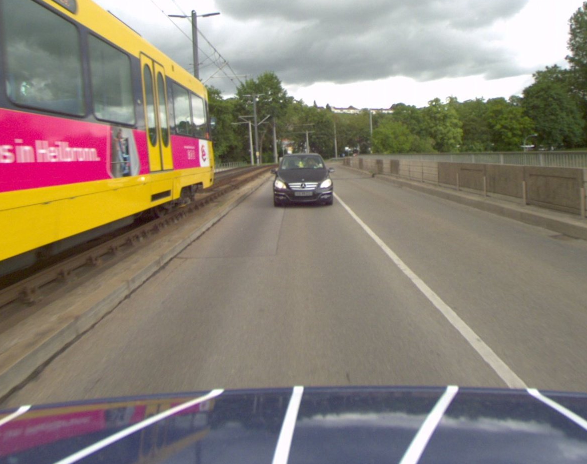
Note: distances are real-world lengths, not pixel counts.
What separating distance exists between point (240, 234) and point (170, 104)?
3053mm

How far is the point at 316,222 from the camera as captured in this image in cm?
1163

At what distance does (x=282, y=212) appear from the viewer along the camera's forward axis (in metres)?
13.1

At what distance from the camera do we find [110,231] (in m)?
6.20

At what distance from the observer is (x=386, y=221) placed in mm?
11378

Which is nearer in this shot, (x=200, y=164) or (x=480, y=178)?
(x=200, y=164)

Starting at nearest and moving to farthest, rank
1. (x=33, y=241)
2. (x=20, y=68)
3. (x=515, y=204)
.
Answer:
1. (x=33, y=241)
2. (x=20, y=68)
3. (x=515, y=204)

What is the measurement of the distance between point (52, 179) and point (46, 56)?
4.05 metres

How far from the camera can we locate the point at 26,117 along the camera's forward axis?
17.2 feet

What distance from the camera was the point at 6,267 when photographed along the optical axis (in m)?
4.09

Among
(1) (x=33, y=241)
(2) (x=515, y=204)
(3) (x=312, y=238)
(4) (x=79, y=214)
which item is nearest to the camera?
(1) (x=33, y=241)

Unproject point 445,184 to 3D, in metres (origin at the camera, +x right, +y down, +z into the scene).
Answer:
(5.25, -1.68, 15.61)

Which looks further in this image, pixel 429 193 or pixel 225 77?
pixel 225 77

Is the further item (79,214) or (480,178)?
(480,178)

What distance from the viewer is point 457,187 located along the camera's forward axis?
1444 centimetres

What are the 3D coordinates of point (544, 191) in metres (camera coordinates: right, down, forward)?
(5.17, -0.86, 9.32)

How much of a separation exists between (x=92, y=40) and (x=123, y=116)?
56.4 inches

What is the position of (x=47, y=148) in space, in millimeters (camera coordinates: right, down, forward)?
(-2482, -857, 4558)

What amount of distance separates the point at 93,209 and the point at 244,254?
2.84 m

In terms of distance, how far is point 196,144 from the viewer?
11036 mm

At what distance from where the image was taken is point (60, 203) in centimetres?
483

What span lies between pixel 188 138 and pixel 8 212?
7014 millimetres

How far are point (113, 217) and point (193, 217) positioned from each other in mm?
6071
